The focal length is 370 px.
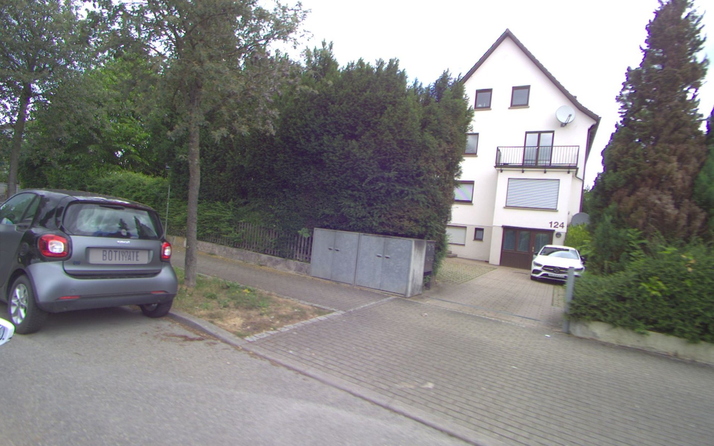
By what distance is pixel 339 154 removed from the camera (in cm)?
888

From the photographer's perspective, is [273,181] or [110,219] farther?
[273,181]

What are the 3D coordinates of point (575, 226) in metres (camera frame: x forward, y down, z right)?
(18.37, -0.31, 10.84)

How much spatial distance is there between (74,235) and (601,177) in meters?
8.84

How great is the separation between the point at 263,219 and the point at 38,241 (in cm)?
664

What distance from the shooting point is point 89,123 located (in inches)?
530

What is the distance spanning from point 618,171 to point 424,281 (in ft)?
15.1

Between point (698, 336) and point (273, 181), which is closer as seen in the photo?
point (698, 336)

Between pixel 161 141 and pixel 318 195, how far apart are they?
622 centimetres

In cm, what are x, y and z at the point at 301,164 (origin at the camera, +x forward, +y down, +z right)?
(951, -172, -149)

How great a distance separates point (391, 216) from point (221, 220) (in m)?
5.63

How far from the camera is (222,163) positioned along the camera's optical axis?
35.9ft

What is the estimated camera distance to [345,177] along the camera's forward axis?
9004mm

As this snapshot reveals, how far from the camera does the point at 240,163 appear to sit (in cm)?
1028

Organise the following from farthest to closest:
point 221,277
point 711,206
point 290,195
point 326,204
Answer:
point 290,195 > point 326,204 > point 221,277 > point 711,206

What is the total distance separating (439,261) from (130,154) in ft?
47.7

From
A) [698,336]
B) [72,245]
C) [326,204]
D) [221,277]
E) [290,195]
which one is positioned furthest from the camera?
[290,195]

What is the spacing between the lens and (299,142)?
925cm

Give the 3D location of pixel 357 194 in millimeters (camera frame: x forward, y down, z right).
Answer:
(8945, -907, -39)

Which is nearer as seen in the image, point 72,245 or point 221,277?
point 72,245

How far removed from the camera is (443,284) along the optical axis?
10.9m

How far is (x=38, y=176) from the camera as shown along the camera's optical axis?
703 inches

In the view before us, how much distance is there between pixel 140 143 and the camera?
53.9ft
